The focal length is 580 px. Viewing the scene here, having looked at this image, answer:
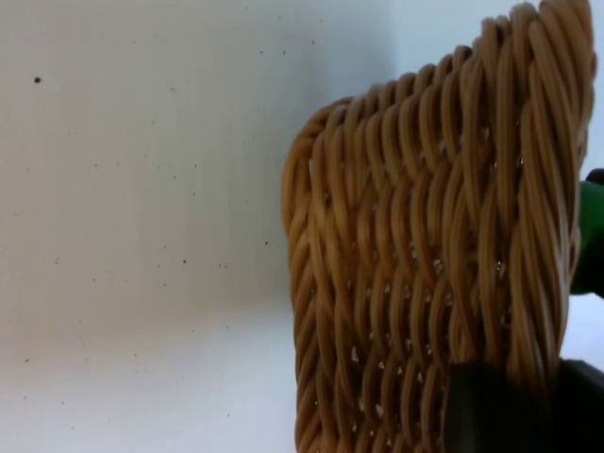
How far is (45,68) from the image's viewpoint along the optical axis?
23.5cm

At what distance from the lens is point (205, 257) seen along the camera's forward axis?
0.966ft

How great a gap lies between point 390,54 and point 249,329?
217 millimetres

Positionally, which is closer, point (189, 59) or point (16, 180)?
point (16, 180)

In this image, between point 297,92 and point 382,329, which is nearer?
point 382,329

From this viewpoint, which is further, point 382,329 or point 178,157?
point 178,157

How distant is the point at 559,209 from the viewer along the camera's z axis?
0.371ft

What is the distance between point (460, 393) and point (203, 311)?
0.669 feet

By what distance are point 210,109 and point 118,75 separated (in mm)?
51

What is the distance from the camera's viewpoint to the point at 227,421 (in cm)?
31.1

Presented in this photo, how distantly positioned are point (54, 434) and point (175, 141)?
140mm

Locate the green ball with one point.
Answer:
[593,237]

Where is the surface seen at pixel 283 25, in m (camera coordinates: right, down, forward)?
(-0.012, -0.120, 0.330)

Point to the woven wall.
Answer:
(415, 264)

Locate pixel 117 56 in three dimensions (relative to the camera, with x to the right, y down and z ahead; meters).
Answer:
(-0.083, -0.080, 0.257)

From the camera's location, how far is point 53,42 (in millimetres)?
237

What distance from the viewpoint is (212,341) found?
0.990ft

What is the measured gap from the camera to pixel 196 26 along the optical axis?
11.30 inches

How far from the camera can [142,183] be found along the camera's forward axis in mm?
268
